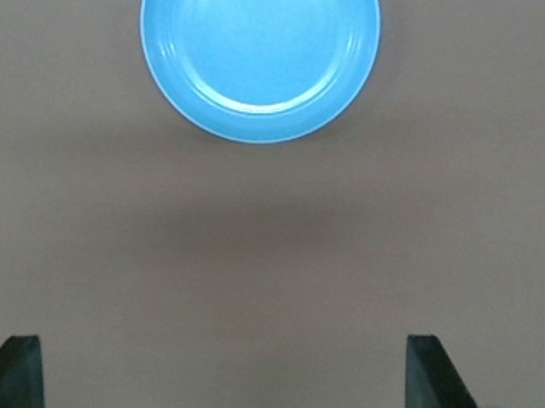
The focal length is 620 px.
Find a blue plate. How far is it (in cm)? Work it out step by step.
Position in the image: (260, 23)
Opposite edges: (139, 23), (380, 23)
Size in pixels = 380 - 139 = 241 px
Physical size ~ 19.8 cm
Distance from the camera = focal length * physical size / size in pixels = 620 * 19.8 / 241 = 50.9 cm
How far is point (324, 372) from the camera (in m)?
0.598
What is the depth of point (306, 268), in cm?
57.7
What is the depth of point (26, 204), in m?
0.560
